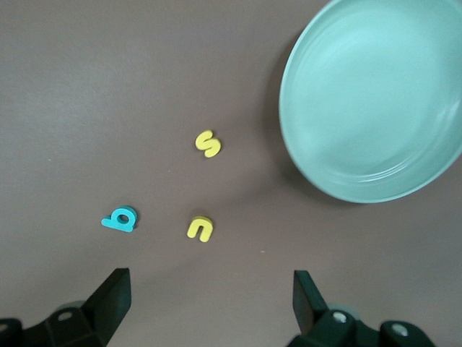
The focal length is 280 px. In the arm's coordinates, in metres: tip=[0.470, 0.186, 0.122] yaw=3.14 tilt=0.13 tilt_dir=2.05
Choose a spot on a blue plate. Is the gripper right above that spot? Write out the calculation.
Blue plate: pixel (371, 97)
Going straight down, the gripper lands at: (213, 202)
Error right in the picture ≈ 0.159 m
Error up in the picture ≈ 0.105 m
Picture right, in the arm's axes = (cos(yaw), sin(yaw)) = (cos(3.14), sin(3.14)) = (-1.000, 0.002)
Picture up, in the arm's axes = (-sin(yaw), cos(yaw)) = (-0.002, -1.000)
Move = error right × picture right + error up × picture up = 0.159 × (-1.000, 0.002) + 0.105 × (-0.002, -1.000) = (-0.159, -0.105) m
Target = tip + move = (0.470, 0.186) + (-0.159, -0.105) = (0.311, 0.081) m
Length of the move = √((-0.159)² + (-0.105)²) = 0.191 m
Lined up (within 0.02 m)? 0.191 ≥ 0.02, so no
